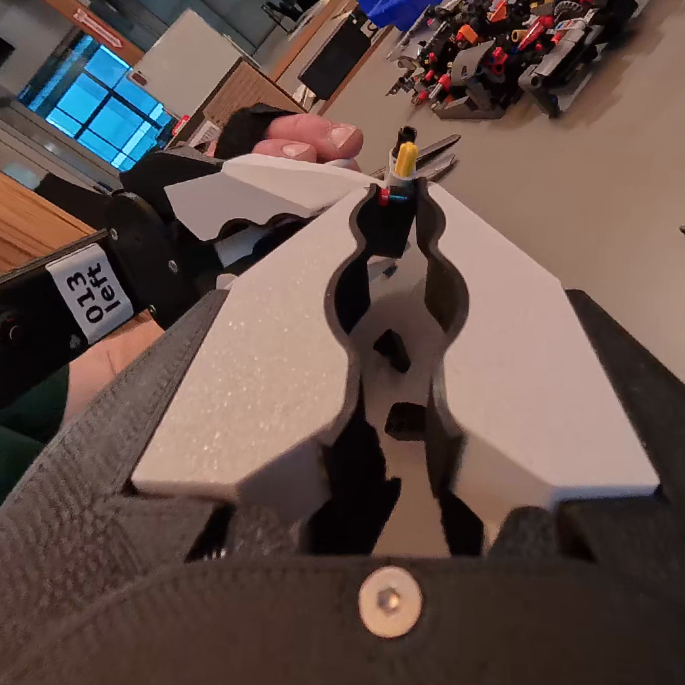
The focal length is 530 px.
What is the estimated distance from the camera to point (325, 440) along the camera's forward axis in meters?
0.074

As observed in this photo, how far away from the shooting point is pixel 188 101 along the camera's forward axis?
4350mm

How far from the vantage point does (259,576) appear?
58mm

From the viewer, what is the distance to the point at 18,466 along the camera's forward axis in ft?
1.255

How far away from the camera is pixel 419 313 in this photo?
302mm

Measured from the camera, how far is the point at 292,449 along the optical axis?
0.072 meters

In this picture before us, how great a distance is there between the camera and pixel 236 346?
0.086 m

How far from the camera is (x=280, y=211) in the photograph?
177mm

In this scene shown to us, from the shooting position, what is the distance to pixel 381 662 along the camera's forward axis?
52 mm
